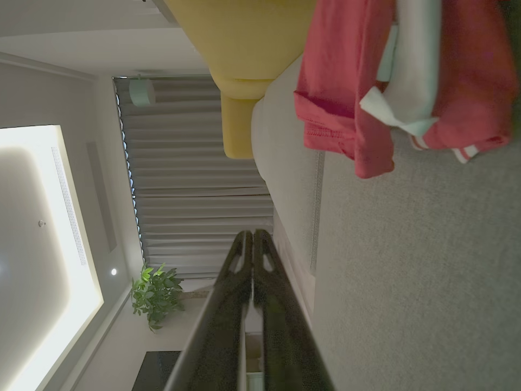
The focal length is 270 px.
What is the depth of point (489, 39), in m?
0.10
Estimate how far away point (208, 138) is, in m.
3.57
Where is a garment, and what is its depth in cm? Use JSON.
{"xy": [352, 22], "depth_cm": 14.9}
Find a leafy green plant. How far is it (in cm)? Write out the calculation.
Position in the image: (157, 289)
Endpoints: (154, 272), (159, 328)
Size in pixels = √((159 − 154)² + (328 − 272)²) = 56 px
Actual size ≈ 70.5 cm
Distance from the camera = focal length × actual size / size in pixels = 270 × 70.5 / 56 = 339.9 cm
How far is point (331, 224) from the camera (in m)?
0.33
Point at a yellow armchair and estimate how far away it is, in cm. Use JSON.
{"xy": [246, 33], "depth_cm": 60.8}
